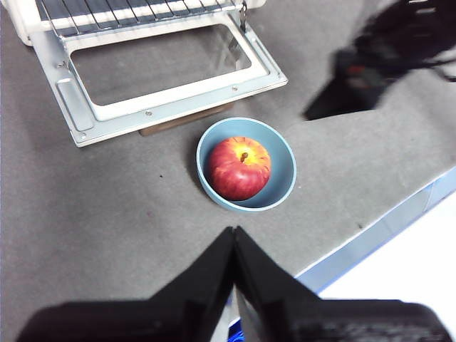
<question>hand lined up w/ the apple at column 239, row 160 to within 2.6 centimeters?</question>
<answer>No</answer>
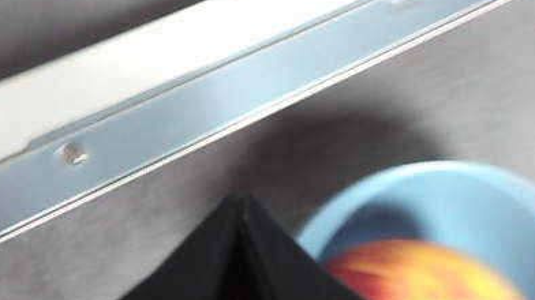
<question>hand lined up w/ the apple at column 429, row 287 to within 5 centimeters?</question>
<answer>No</answer>
